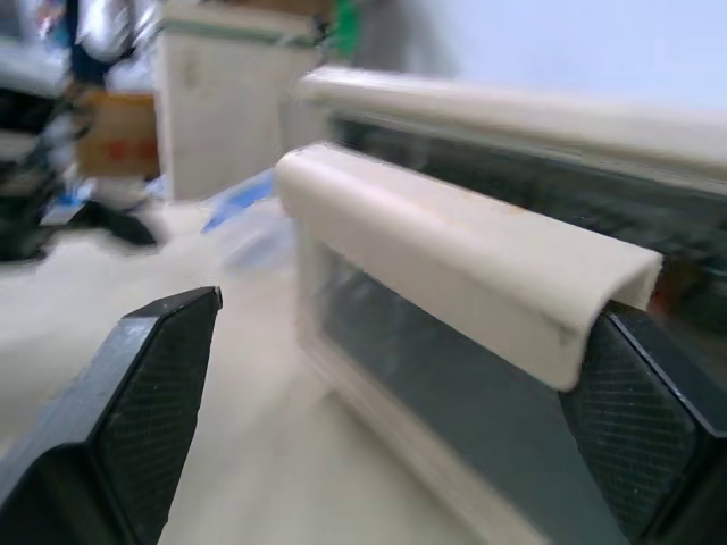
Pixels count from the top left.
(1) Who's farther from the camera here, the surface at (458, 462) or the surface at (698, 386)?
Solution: surface at (458, 462)
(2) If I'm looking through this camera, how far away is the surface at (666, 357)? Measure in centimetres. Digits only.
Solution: 6.6
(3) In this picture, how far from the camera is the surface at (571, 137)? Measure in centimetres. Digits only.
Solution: 13.0
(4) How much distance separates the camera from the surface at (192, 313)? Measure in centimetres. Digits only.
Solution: 8.6
